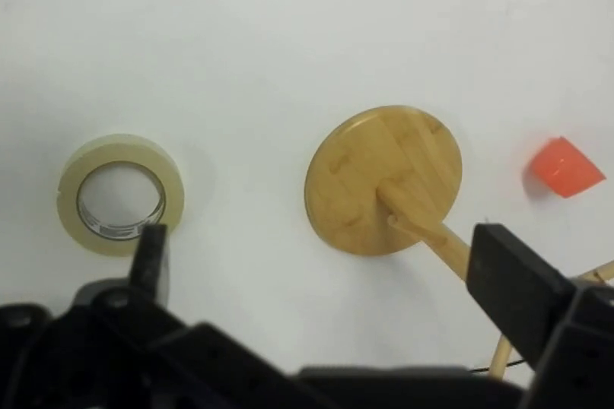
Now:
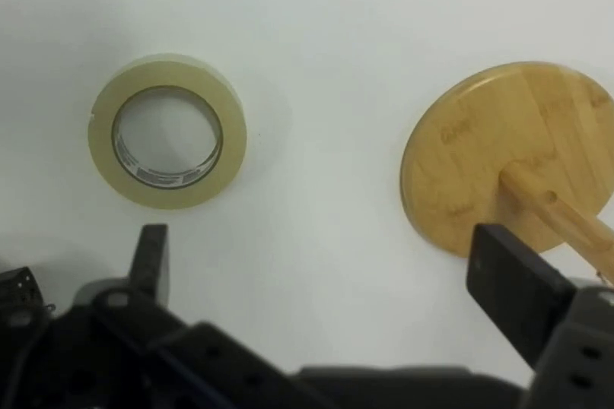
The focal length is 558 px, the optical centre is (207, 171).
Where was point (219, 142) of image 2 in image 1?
[162, 197]
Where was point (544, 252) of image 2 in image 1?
[420, 242]
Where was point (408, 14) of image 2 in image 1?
[291, 84]
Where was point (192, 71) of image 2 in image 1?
[134, 149]
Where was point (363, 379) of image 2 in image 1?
on the gripper
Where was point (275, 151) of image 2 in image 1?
[207, 197]
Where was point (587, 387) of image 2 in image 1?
on the gripper
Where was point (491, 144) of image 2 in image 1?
[366, 169]
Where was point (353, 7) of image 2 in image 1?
[250, 84]
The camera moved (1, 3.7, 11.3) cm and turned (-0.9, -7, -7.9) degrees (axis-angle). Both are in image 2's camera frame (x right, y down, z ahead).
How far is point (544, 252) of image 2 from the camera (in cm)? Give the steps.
Same point in image 1: (420, 242)
Lens distortion: small
With the camera's turn undone = (420, 242) rotated by (0.9, 7, 7.9) degrees = (489, 272)
Disparity in x = 489 - 544 = -55 px
Pixels from centre = 489 - 207 = 282 px
Depth = (focal length × move right - pixels from centre × move ahead) / disparity = (558 × 1 - 282 × 11.3) / (-55) = (558 - 3186.6) / (-55) = -2628.6 / (-55) = 47.8 cm
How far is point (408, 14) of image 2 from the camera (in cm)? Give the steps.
Same point in image 1: (291, 84)
Lens distortion: small
With the camera's turn undone = (291, 84) rotated by (0.9, 7, 7.9) degrees = (375, 90)
Disparity in y = 90 - 14 = 76 px
Pixels from centre = 90 - 171 = -81 px
Depth = (focal length × move down - pixels from centre × move ahead) / disparity = (558 × 3.7 - (-81) × 11.3) / 76 = (2064.6 - (-915.3)) / 76 = 2979.9 / 76 = 39.2 cm
